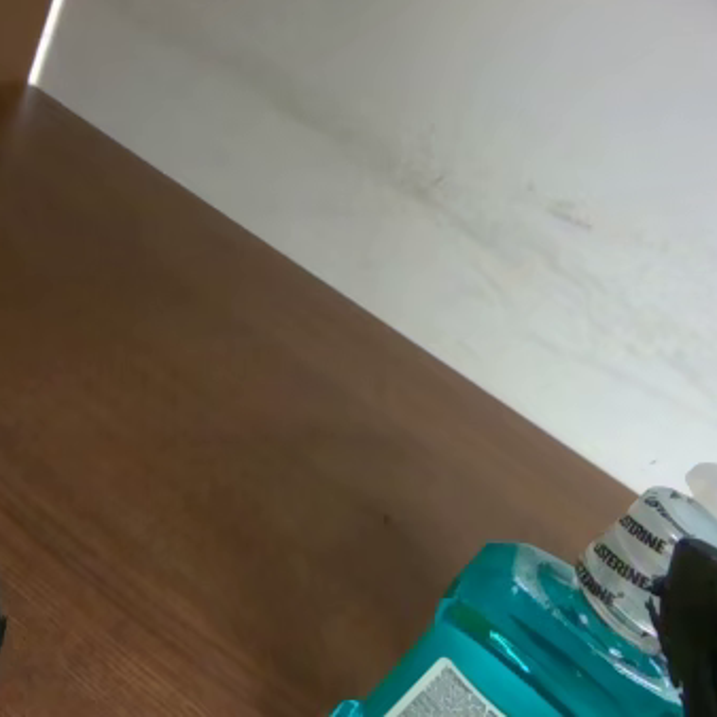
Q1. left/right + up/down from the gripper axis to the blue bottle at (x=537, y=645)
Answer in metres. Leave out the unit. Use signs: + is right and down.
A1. (0.057, 0.088)

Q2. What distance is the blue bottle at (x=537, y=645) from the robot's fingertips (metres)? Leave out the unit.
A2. 0.122

